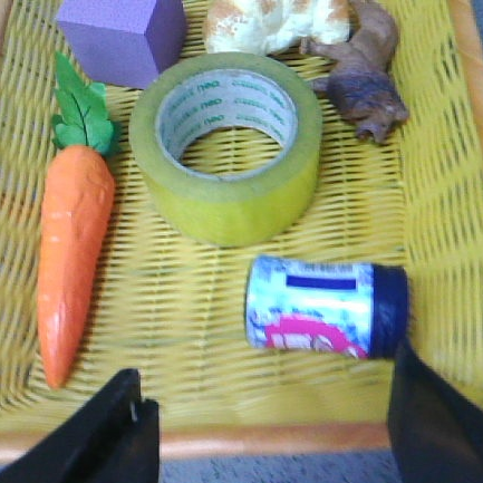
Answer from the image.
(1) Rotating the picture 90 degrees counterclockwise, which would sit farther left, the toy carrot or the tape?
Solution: the tape
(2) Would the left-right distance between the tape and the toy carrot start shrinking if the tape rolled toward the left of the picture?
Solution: yes
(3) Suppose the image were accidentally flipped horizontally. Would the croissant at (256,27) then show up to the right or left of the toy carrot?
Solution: left
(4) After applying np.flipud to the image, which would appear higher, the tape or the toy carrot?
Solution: the toy carrot
